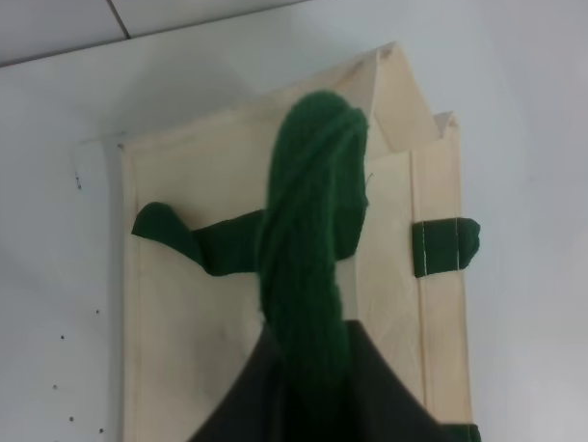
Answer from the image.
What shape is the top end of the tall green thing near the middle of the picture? Rounded
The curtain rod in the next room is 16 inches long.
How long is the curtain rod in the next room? The curtain rod is 16 inches long.
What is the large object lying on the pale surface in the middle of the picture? It is a cream-coloured bag.
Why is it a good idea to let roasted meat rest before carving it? Resting helps the meat keep more of its juices when it is cut.
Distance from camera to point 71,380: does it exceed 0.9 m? no
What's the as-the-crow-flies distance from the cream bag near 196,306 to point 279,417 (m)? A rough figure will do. 0.37 m
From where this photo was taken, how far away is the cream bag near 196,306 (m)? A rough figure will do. 0.44 m
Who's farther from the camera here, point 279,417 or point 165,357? point 165,357
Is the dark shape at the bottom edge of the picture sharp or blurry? Blurry
